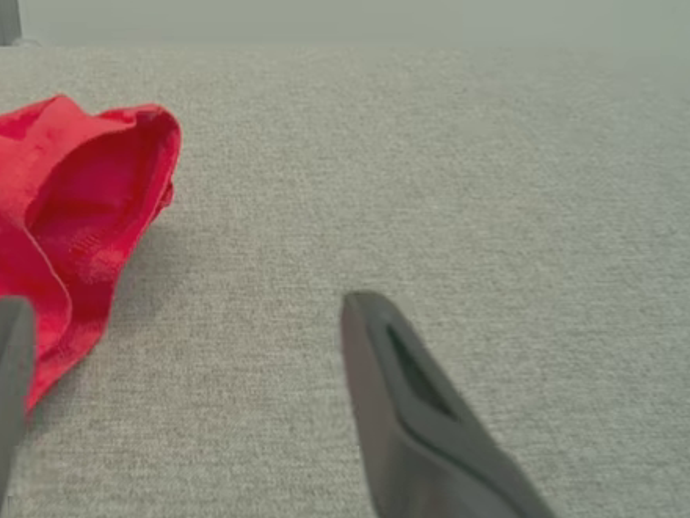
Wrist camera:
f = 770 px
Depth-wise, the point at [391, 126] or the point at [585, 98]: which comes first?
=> the point at [391, 126]
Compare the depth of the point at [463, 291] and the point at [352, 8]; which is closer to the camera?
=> the point at [463, 291]
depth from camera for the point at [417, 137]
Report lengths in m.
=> roughly 0.364 meters
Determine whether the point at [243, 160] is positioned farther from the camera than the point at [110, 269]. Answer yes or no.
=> yes
